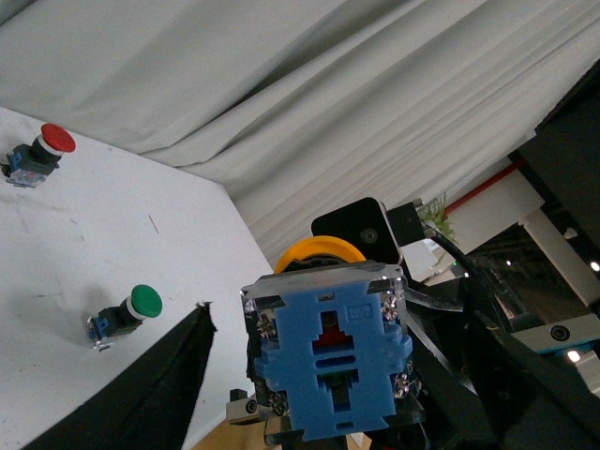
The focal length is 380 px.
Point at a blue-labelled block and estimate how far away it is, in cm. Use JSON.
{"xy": [298, 369], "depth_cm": 8.3}
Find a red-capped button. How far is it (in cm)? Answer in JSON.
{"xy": [57, 138], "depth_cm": 40.8}
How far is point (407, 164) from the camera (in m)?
1.428
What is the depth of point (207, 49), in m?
0.536
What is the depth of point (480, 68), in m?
1.008
